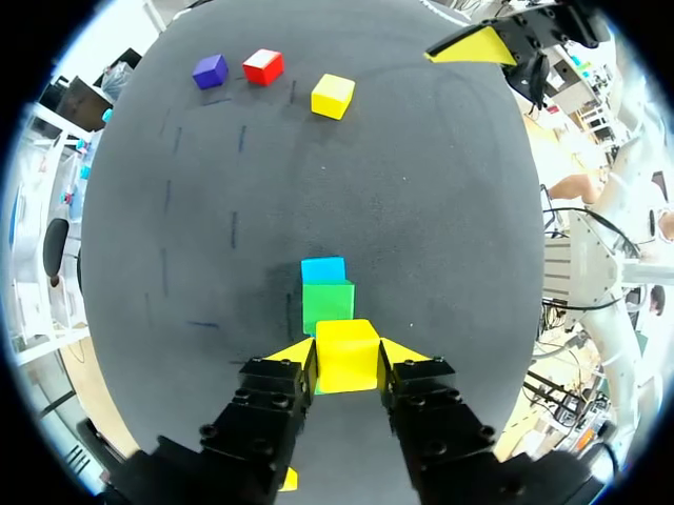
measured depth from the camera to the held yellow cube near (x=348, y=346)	10.0 centimeters
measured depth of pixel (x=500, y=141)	21.0 centimeters
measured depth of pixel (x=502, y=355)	21.3 centimeters
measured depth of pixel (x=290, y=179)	18.0 centimeters
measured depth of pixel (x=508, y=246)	21.0 centimeters
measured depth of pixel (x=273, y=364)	7.4 centimeters
